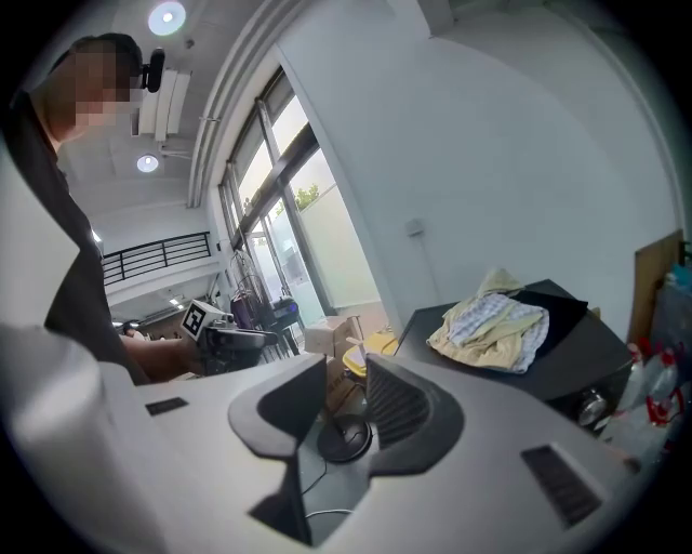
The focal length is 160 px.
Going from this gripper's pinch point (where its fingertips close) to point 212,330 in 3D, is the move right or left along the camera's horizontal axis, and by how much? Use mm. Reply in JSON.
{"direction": "left", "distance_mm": 239}

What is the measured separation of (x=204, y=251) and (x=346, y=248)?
444.5 cm

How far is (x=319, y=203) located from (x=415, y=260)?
4.069 ft

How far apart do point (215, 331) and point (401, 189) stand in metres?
1.04

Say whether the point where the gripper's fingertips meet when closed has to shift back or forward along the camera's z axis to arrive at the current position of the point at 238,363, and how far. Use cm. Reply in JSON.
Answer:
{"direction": "forward", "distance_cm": 16.5}

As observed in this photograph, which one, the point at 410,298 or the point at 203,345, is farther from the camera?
the point at 410,298

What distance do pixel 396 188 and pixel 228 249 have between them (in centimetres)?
392.3

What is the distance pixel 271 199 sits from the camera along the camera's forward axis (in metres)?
2.12

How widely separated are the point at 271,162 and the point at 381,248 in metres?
2.04

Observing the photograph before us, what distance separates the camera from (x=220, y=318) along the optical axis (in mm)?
295

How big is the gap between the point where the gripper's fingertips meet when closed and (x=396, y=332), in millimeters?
1106

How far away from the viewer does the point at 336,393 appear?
1.21 metres

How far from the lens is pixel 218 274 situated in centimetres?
401.8

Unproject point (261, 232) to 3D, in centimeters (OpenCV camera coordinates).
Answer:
(-152.0, -78.7, 273.3)

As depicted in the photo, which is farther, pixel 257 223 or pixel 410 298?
pixel 257 223

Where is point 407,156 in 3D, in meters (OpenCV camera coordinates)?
(0.361, -0.685, 0.780)

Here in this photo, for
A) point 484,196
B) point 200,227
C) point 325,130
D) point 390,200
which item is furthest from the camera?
point 200,227

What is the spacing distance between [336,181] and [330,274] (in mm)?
1033

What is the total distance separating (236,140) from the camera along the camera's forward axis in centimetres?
239.0

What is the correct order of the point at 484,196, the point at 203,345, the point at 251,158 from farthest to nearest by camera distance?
the point at 251,158 > the point at 484,196 > the point at 203,345

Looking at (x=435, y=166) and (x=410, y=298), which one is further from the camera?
(x=410, y=298)

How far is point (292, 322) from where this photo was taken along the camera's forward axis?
85.6 centimetres

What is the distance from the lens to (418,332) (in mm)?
536

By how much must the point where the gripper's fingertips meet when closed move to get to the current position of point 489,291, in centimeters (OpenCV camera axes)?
(45.7, -0.2, 29.9)

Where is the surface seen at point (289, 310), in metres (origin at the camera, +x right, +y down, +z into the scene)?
(-0.292, 0.185, 0.826)

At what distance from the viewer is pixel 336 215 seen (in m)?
1.59

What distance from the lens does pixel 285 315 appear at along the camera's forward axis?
2.678 ft
